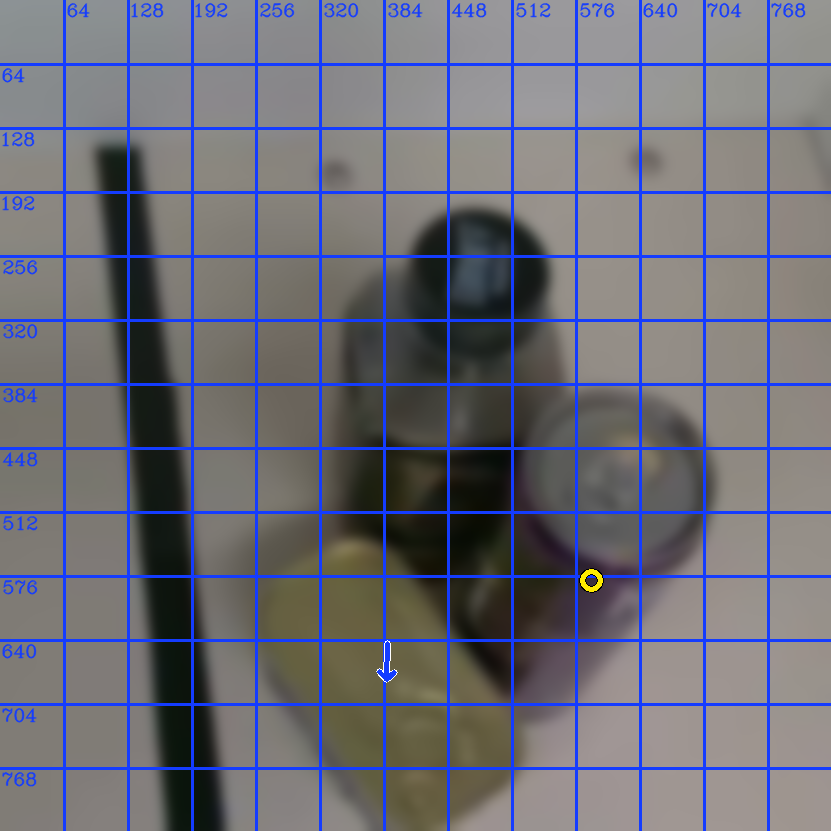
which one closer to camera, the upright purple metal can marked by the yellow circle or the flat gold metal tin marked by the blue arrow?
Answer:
upright purple metal can
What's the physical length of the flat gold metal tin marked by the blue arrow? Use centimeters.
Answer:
10.2
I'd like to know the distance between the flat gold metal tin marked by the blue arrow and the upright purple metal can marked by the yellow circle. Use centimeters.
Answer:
10.2
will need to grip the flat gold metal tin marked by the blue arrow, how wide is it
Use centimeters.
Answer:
5.8
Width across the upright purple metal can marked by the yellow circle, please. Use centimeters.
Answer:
4.6
